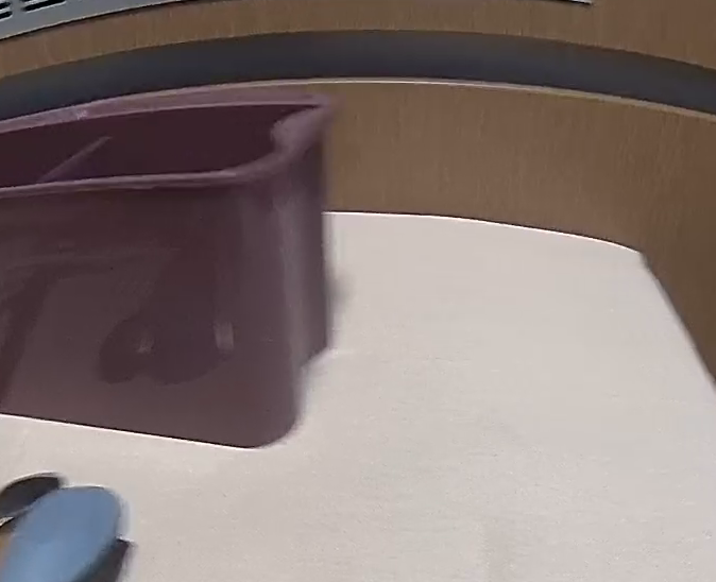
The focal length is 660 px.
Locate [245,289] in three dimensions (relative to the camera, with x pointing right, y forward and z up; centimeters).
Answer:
(-3.3, 19.5, 0.1)

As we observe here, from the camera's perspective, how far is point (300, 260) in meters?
0.222

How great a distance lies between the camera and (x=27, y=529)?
0.177m

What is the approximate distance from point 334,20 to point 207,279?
0.203 metres

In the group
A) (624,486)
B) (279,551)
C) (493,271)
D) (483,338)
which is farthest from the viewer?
(493,271)

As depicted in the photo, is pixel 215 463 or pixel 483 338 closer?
pixel 215 463

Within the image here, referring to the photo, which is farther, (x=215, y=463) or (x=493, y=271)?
(x=493, y=271)

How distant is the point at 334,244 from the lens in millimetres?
359

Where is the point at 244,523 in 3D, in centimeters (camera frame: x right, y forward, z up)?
(-3.6, 19.7, -7.3)

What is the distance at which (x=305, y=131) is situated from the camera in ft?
0.681

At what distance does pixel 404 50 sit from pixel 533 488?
0.798 ft

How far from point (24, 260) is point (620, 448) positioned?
22.0 centimetres

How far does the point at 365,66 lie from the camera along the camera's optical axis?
1.158ft

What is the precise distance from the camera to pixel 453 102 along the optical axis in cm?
35.2

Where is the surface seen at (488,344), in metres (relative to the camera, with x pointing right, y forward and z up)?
(0.056, 0.280, -0.022)

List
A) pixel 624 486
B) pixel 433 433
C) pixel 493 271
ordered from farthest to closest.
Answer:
pixel 493 271, pixel 433 433, pixel 624 486

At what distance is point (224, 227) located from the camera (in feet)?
0.597

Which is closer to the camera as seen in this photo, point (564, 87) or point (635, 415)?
point (635, 415)

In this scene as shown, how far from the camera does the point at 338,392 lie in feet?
0.833

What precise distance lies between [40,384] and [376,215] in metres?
0.219

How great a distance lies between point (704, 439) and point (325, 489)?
15.1 cm

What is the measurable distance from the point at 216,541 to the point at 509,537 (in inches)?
3.65

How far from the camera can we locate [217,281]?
0.629 ft
